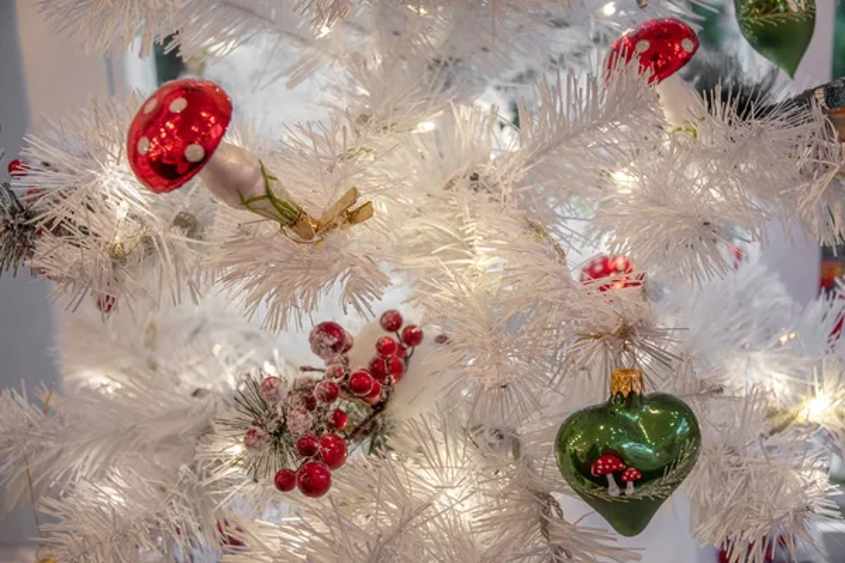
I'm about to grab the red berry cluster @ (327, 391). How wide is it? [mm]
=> 60 millimetres
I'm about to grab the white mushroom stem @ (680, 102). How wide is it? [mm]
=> 22 millimetres
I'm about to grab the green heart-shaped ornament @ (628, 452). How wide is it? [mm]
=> 62 millimetres
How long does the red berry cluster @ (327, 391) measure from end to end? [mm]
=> 113 millimetres
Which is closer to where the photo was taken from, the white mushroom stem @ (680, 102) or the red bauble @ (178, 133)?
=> the red bauble
